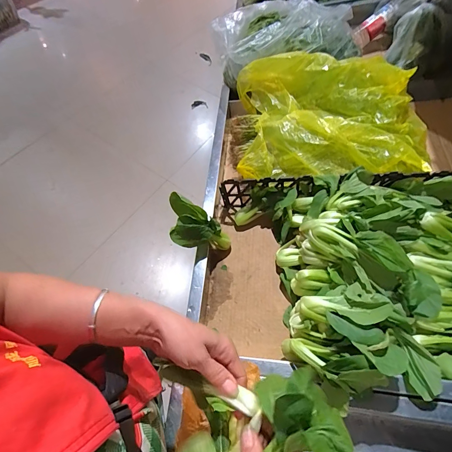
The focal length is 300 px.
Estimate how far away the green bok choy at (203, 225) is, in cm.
65.7
